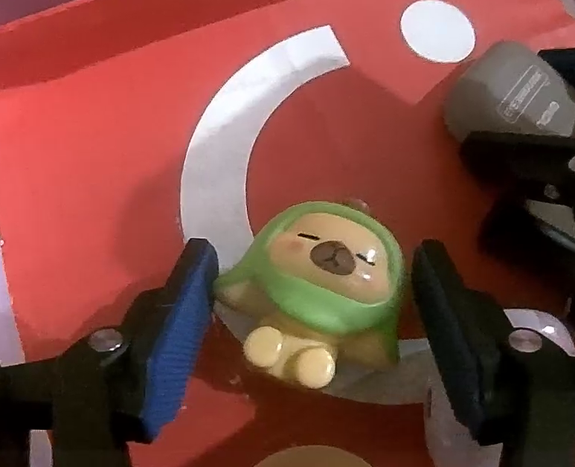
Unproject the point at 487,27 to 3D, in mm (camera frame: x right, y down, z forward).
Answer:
(85, -83, 165)

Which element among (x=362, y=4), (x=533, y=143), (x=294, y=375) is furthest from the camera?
(x=362, y=4)

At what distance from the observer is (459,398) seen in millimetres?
75

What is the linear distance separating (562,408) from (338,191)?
0.326ft

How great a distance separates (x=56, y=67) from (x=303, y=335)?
126 mm

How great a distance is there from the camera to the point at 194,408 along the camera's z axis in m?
0.122

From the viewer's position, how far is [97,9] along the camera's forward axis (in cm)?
13.1

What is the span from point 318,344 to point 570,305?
0.291ft

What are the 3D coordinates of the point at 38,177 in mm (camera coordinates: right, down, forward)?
(-84, -15, 137)

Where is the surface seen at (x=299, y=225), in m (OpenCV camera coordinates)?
(0.003, -0.002, 0.106)

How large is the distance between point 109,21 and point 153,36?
0.061 ft

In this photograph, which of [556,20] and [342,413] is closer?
[342,413]

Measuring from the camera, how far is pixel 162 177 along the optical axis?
0.141 meters

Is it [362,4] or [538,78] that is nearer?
[538,78]

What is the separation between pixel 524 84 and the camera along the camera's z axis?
138mm

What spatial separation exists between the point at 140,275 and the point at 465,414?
3.82 inches

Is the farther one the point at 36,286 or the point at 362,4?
the point at 362,4

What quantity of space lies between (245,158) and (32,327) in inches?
3.45

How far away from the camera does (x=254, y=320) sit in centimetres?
10.2

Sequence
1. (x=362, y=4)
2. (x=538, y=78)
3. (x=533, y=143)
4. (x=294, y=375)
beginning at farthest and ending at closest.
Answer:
1. (x=362, y=4)
2. (x=538, y=78)
3. (x=533, y=143)
4. (x=294, y=375)

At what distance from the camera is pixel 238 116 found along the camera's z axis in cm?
14.9

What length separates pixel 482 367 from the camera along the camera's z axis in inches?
2.79

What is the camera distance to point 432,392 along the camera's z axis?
0.111 meters
